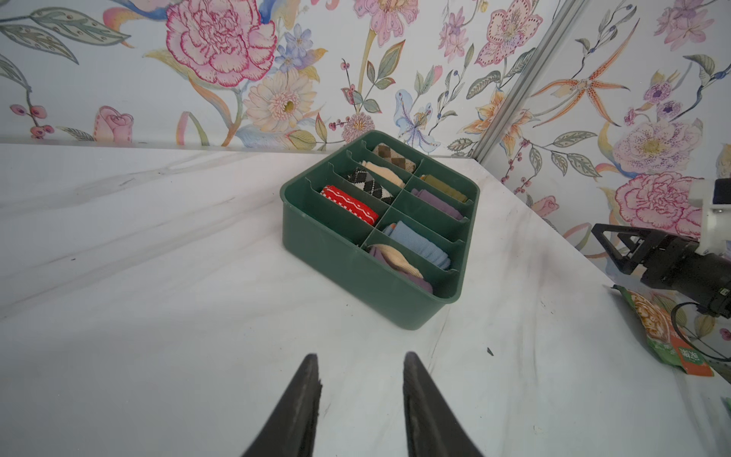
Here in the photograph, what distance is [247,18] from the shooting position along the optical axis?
0.407 metres

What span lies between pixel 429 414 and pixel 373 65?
601 millimetres

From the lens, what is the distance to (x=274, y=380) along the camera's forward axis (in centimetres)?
24.5

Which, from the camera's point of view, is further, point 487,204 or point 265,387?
point 487,204

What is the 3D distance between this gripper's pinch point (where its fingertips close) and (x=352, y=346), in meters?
0.211

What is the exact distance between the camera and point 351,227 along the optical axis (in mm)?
349

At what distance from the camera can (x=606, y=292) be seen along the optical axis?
0.519 meters

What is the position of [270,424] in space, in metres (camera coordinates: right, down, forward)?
(-0.023, 0.047, 0.064)

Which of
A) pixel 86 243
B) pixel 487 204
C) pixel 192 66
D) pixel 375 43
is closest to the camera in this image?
pixel 86 243

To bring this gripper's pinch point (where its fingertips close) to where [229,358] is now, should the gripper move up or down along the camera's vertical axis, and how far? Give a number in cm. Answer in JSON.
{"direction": "down", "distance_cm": 7.2}

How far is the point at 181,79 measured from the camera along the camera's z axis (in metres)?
0.415

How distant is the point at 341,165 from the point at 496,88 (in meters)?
0.590

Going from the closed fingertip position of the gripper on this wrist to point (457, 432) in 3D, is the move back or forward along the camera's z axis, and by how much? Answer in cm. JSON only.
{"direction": "back", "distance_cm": 3.2}

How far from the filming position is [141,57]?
14.89 inches

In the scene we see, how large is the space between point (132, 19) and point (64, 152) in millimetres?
197

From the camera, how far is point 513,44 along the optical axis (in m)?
0.672

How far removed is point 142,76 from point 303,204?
1.040 feet

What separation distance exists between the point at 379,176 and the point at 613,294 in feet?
1.757

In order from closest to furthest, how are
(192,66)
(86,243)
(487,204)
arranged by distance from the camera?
(86,243) < (192,66) < (487,204)

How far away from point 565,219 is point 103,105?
1.005m

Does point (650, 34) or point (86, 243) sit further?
point (650, 34)

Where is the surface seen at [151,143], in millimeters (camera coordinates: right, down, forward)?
(-373, -130, 450)

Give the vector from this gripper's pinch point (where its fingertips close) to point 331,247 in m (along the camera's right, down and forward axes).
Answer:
(-0.036, -0.024, 0.200)

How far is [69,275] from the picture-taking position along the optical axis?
0.831ft

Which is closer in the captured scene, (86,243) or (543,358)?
(86,243)

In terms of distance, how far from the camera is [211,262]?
0.308 meters

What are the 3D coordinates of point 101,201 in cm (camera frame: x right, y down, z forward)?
(-32.9, -2.5, 32.1)
